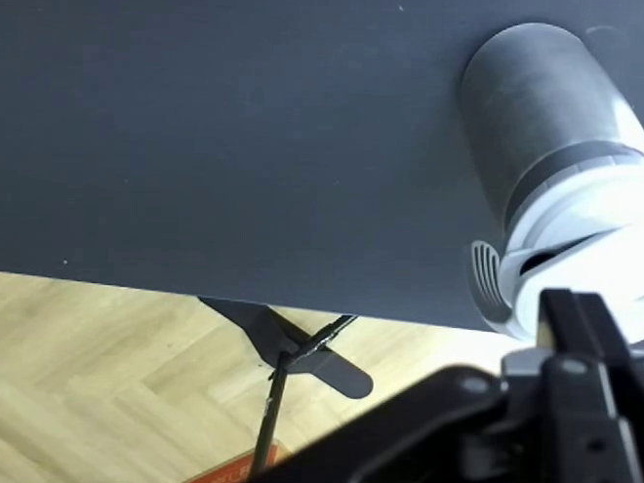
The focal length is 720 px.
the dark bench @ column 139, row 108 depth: 52.2 cm.
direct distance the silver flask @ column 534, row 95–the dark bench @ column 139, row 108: 28.4 cm.
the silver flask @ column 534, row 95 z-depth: 35.8 cm.
